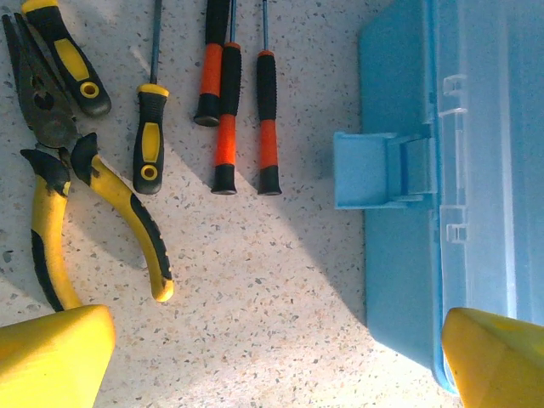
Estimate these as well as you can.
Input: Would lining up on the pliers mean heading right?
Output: no
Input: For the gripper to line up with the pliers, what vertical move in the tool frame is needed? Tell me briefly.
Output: Just 4.4 centimeters up.
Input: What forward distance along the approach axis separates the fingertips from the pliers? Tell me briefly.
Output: 9.8 centimeters in the pointing direction.
